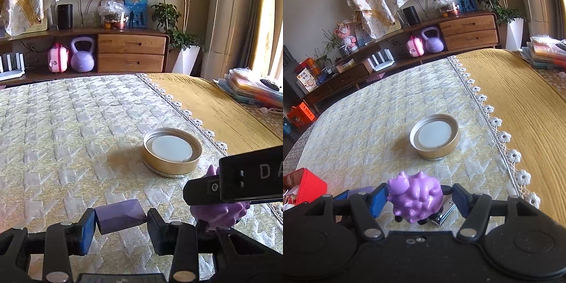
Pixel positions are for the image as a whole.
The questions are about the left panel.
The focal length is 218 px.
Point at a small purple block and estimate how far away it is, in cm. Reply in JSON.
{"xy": [119, 220], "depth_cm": 13.8}
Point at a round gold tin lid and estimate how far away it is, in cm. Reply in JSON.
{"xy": [171, 157], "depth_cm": 25.3}
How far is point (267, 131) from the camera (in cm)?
36.6
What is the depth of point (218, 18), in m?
1.296
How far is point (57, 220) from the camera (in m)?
0.201
